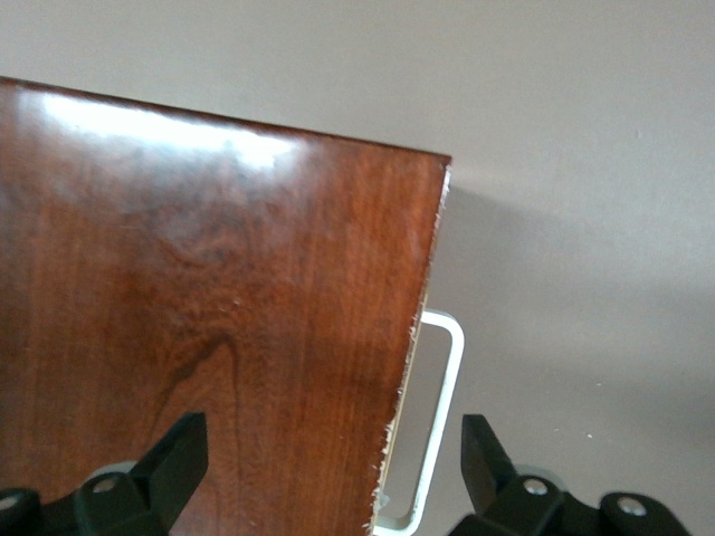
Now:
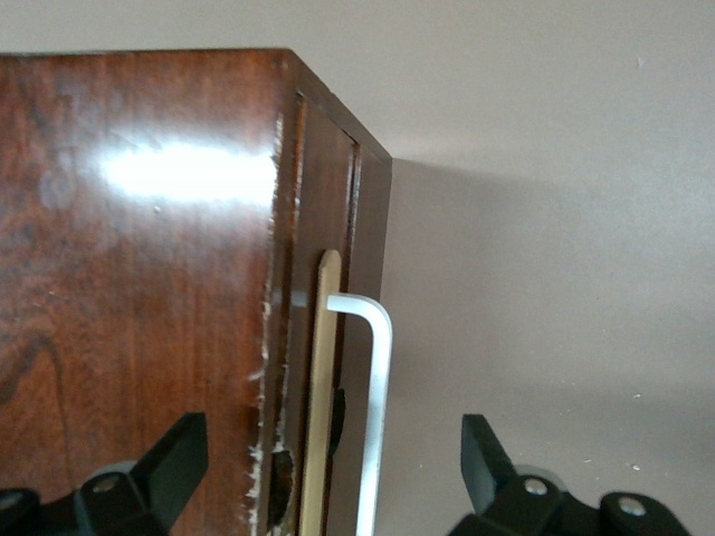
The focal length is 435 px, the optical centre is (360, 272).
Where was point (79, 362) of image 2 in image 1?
[255, 355]
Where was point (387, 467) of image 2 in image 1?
[400, 428]
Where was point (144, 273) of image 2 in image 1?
[320, 297]
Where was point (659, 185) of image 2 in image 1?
[638, 230]
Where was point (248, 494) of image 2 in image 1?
[381, 451]
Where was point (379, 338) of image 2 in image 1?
[456, 344]
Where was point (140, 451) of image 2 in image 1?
[299, 420]
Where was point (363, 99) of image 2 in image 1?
[415, 126]
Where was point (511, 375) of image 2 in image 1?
[508, 363]
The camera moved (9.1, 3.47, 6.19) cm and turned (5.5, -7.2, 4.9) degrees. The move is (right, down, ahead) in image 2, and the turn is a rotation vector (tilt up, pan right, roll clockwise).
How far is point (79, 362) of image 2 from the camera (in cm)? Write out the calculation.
Match in image 1: (255, 355)
Lens distortion: small
Corrected for the turn = (255, 355) rotated by (-5.5, 7.2, -4.9) degrees = (319, 403)
Shift in x = 319 - 79 = 240 px
Pixels from centre = 319 - 360 = -41 px
Depth = (focal length * move right - pixels from centre * move ahead) / shift = (435 * 9.1 - (-41) * 6.19) / 240 = (3958.5 - (-253.79)) / 240 = 4212.29 / 240 = 17.6 cm
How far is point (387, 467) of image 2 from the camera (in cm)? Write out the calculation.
Match in image 1: (400, 428)
Lens distortion: small
Corrected for the turn = (400, 428) rotated by (-5.5, 7.2, -4.9) degrees = (475, 474)
Shift in x = 475 - 387 = 88 px
Pixels from centre = 475 - 360 = 115 px
Depth = (focal length * move right - pixels from centre * move ahead) / shift = (435 * 9.1 - 115 * 6.19) / 88 = (3958.5 - 711.85) / 88 = 3246.65 / 88 = 36.9 cm
